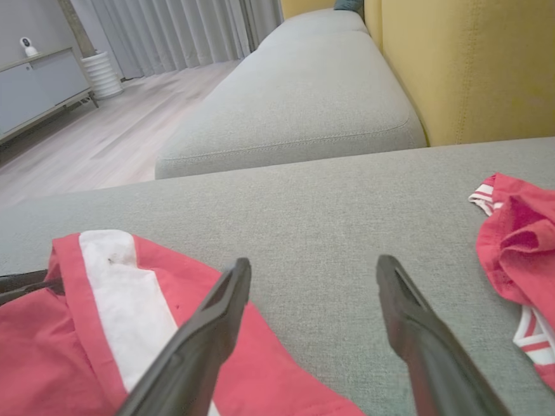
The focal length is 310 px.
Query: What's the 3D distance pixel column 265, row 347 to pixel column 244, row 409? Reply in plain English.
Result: The vector from pixel column 265, row 347 to pixel column 244, row 409 has a length of 0.039 m.
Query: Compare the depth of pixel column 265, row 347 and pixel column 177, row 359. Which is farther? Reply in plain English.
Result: Seen from the camera, of pixel column 265, row 347 and pixel column 177, row 359 the further one is pixel column 265, row 347.
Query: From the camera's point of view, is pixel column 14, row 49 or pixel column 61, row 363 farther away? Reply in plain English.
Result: Of pixel column 61, row 363 and pixel column 14, row 49, the one farther from the camera is pixel column 14, row 49.
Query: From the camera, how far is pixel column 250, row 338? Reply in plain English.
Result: The distance from the camera to pixel column 250, row 338 is 0.173 m.
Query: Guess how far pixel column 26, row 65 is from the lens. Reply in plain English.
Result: The estimated depth of pixel column 26, row 65 from the camera is 2.401 m.
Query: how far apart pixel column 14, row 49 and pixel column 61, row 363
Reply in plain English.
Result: Straight-line distance, pixel column 14, row 49 to pixel column 61, row 363: 3.421 m.
